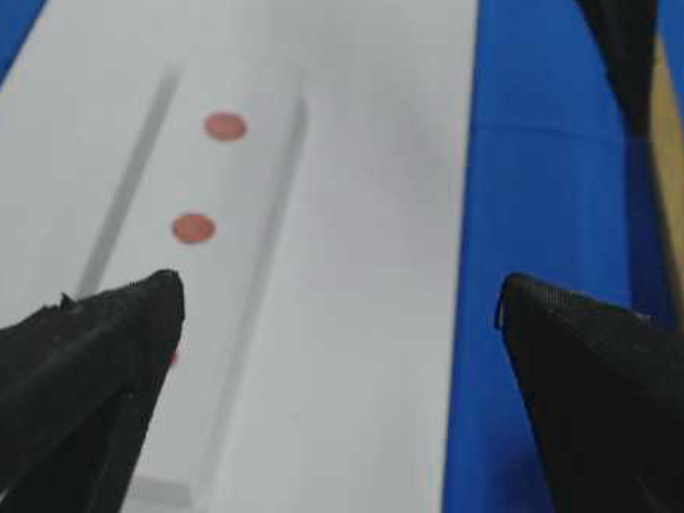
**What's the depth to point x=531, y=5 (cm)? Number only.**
56.0

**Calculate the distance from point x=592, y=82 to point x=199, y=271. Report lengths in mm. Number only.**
248

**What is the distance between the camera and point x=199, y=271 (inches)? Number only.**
15.6

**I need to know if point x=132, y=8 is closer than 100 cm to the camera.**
Yes.

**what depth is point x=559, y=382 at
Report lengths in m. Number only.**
0.134

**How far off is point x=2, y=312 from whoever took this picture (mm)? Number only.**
396

